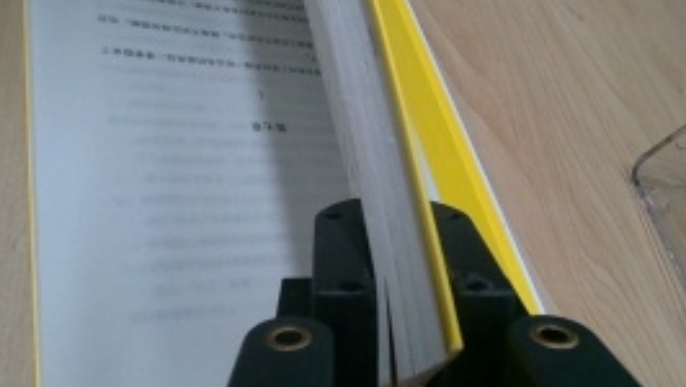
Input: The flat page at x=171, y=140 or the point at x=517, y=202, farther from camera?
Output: Probably the point at x=517, y=202.
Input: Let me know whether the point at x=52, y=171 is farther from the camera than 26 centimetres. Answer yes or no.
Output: No
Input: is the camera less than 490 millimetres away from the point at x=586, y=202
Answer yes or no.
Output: Yes
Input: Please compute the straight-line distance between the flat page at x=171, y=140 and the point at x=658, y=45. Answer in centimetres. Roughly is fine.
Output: I'd say 33 centimetres.
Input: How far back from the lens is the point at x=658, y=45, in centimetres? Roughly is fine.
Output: Approximately 36 centimetres.
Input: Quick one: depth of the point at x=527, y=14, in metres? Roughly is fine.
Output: 0.31 metres from the camera.
